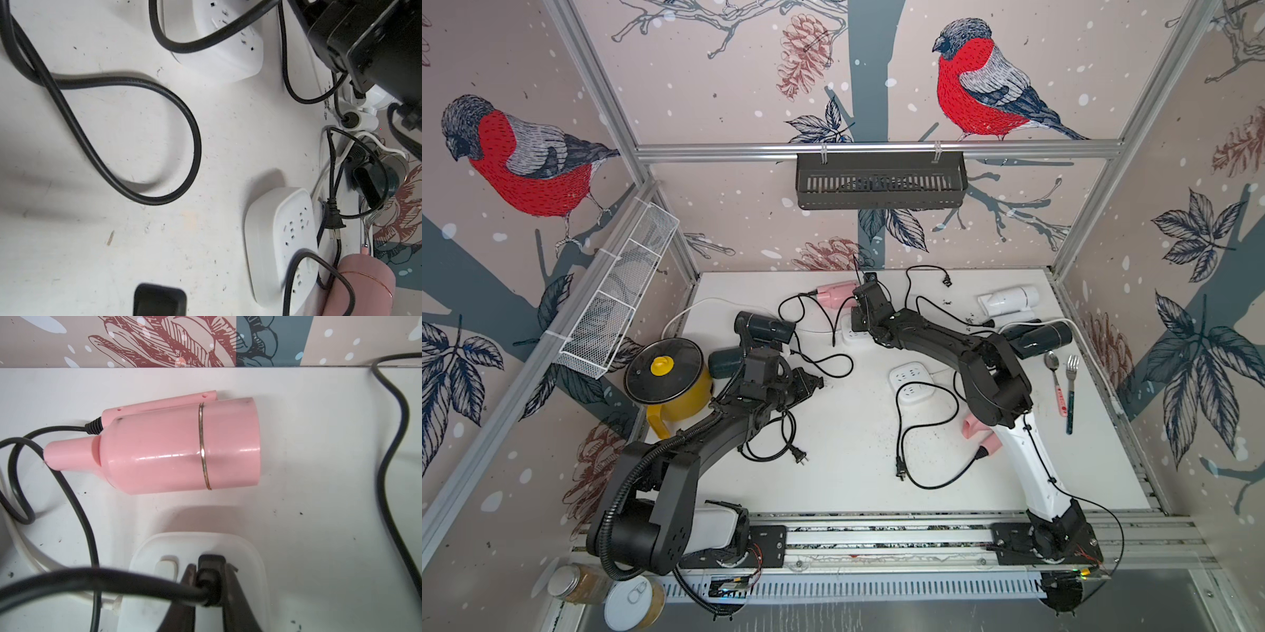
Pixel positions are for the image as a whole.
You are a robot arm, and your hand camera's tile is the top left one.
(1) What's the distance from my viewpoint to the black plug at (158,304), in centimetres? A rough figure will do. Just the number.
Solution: 10
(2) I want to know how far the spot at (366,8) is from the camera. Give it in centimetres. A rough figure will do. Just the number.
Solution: 16
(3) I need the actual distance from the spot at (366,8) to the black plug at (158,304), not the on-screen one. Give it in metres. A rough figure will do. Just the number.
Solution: 0.16
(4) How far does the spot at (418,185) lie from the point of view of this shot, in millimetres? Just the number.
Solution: 734
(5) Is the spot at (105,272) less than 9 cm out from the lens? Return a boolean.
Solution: False
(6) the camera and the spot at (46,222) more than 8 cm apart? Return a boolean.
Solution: True
